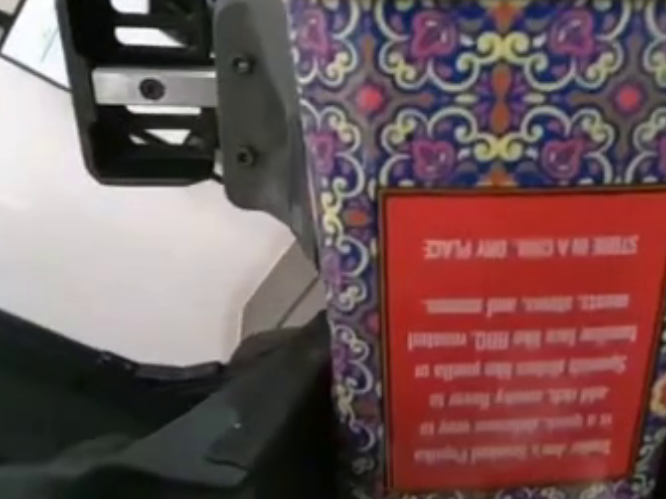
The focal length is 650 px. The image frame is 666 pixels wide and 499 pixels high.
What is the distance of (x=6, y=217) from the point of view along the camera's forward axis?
11.187 feet

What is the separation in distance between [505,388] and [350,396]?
0.02m

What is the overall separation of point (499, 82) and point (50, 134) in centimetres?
351.6

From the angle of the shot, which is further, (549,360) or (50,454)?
(50,454)

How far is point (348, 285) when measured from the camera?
0.07 metres

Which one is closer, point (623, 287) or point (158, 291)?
point (623, 287)

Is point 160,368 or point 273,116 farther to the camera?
point 160,368

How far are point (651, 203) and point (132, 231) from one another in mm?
3570

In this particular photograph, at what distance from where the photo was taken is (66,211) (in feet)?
11.20

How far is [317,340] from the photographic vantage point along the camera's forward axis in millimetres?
94

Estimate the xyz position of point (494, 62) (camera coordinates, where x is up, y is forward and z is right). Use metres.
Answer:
(0.017, 0.058, 0.015)

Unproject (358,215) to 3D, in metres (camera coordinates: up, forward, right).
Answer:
(0.003, 0.066, 0.003)

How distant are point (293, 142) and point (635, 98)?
0.380ft

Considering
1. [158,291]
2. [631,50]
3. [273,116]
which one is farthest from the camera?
[158,291]

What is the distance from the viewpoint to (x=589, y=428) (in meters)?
0.07

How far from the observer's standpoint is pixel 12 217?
341.0 centimetres

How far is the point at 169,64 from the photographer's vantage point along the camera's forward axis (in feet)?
0.59

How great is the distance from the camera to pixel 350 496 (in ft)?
0.27

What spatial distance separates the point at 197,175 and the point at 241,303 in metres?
3.52

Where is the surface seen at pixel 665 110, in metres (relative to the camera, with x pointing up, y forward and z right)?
(0.013, 0.058, 0.032)

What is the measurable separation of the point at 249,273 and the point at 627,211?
3593 millimetres

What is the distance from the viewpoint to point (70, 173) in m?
3.35

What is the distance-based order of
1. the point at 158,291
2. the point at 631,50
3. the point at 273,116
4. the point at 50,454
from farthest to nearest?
the point at 158,291
the point at 50,454
the point at 273,116
the point at 631,50
